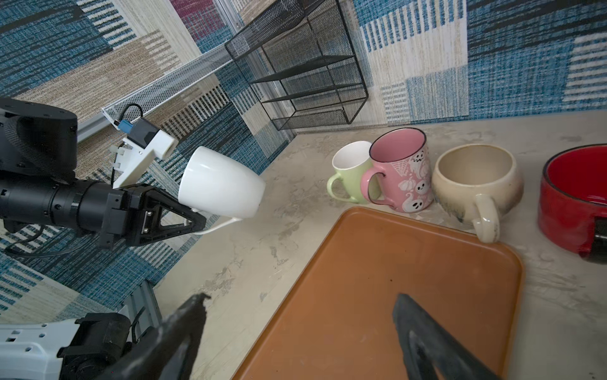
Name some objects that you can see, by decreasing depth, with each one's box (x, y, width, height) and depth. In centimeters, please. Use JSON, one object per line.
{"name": "black mesh shelf organizer", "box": [225, 0, 143, 130], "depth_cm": 70.2}
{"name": "light green mug", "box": [327, 141, 54, 63], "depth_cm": 44.9}
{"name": "pink mug", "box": [361, 128, 72, 85], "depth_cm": 38.7}
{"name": "beige mug", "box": [432, 144, 92, 99], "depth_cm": 31.5}
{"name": "brown tray", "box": [233, 207, 291, 173], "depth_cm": 31.3}

